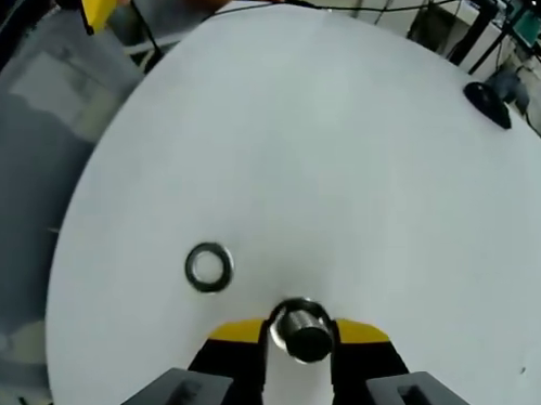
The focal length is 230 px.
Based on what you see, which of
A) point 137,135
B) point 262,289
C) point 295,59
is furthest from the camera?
point 295,59

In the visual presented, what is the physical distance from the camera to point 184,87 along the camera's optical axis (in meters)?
0.212

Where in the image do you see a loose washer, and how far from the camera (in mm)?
(208, 265), 151 mm

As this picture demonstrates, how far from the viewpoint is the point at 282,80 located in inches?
8.29

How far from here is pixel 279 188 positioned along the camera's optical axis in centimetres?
17.0

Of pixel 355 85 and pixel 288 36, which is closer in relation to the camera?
pixel 355 85

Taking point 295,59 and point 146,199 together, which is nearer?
point 146,199

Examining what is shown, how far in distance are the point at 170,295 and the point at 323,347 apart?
11.5 centimetres

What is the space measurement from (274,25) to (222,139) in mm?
216

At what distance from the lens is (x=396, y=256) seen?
5.93 inches

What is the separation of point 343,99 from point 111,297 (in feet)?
0.898

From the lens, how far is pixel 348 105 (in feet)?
0.653

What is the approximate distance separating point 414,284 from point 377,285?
0.110ft

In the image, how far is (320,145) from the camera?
183 millimetres

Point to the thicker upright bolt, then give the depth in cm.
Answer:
[304, 338], 7.7 cm

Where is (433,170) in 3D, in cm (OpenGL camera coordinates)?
(15.1, 3.3, -17.6)

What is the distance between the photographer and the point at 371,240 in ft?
0.509

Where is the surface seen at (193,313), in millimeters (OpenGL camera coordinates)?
(-55, -75, -140)

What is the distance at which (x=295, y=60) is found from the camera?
0.224 m
